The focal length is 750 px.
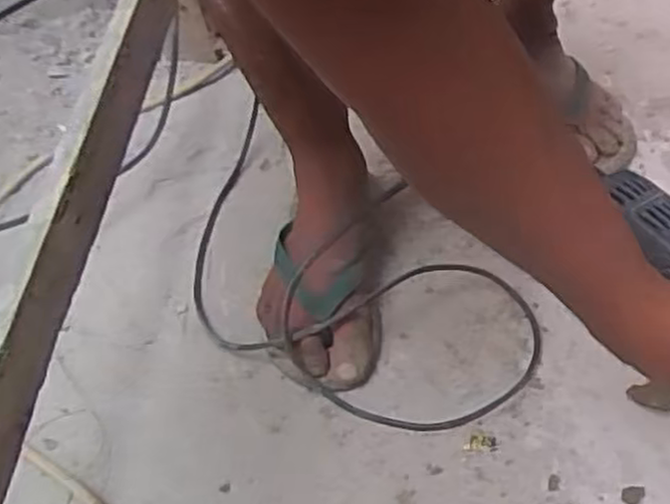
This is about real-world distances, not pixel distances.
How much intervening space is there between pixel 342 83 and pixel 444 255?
0.417 meters

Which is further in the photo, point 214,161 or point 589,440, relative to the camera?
point 214,161

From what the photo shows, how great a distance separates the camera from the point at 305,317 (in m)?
0.676

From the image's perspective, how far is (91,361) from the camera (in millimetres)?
728

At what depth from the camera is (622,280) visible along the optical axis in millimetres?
370

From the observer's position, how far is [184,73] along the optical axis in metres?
0.946

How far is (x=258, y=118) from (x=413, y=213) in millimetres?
216

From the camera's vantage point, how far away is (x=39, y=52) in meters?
1.074

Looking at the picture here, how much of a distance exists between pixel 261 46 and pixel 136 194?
0.307 m

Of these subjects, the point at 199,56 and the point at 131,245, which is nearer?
the point at 131,245

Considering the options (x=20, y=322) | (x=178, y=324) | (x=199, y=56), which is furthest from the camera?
(x=199, y=56)

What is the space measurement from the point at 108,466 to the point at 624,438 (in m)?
0.443

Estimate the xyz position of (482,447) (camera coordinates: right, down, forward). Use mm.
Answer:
(124, 165, 612)

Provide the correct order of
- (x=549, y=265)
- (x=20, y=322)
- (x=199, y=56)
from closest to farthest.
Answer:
(x=549, y=265)
(x=20, y=322)
(x=199, y=56)

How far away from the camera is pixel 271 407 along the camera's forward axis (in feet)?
2.216

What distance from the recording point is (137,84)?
27.00 inches

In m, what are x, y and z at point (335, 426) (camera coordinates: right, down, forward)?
(0.001, 0.154, 0.654)

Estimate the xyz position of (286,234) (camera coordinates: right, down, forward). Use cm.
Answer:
(-4.5, -1.6, 73.9)

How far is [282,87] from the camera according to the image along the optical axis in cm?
63.1

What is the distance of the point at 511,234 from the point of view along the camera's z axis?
37.7 cm

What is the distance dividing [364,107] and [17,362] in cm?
28.2

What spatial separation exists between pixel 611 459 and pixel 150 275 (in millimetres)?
481

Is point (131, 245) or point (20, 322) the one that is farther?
point (131, 245)
